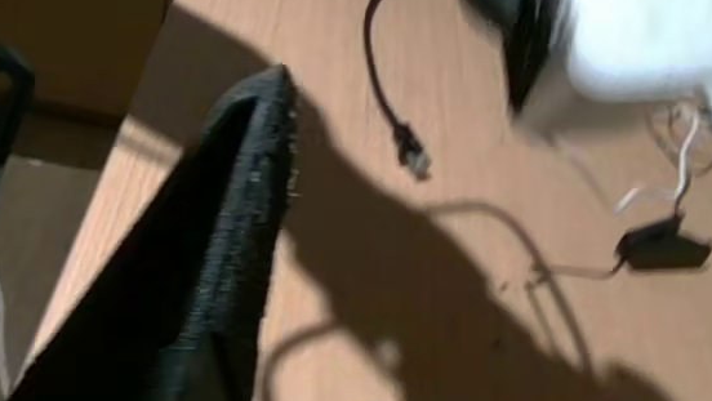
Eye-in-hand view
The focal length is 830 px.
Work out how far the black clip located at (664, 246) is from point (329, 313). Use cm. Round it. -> roughly 24 cm
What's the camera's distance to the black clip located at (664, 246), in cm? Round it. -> roughly 54 cm
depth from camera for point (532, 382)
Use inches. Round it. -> roughly 17 in
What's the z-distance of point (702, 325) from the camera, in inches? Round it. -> roughly 20 in
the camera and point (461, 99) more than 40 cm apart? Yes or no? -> yes
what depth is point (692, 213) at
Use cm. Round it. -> roughly 59 cm
